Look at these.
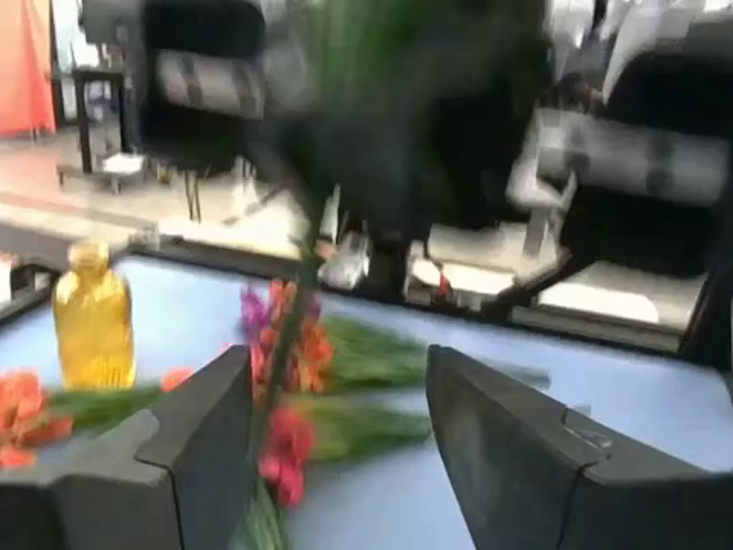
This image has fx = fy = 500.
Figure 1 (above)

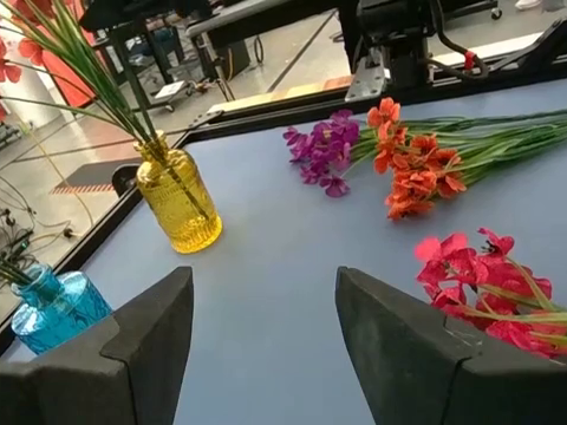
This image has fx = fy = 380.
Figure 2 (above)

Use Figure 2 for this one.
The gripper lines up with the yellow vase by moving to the left.
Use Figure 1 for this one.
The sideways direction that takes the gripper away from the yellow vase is right.
